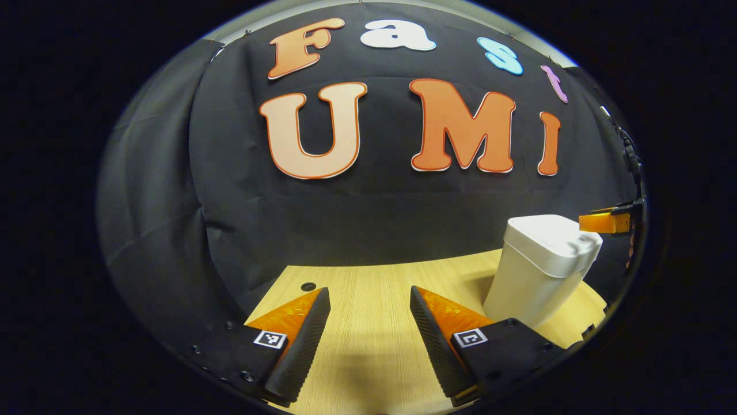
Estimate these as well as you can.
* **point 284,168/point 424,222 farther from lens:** point 424,222
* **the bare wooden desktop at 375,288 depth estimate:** 0.519 m
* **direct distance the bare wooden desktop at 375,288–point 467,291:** 0.287 m
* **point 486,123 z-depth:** 0.408 m
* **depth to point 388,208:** 0.538 m
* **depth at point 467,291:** 0.443 m
